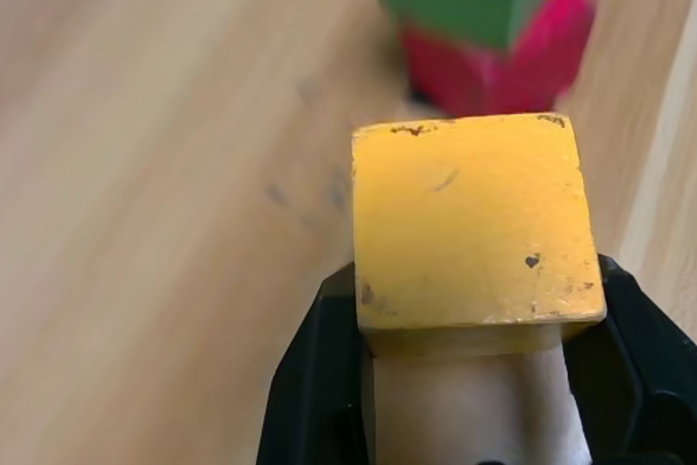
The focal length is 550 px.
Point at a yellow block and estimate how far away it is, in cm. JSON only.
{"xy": [470, 224], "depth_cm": 9.7}
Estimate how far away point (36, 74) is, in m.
0.189
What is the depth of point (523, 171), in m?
0.100
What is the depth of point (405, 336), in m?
0.099
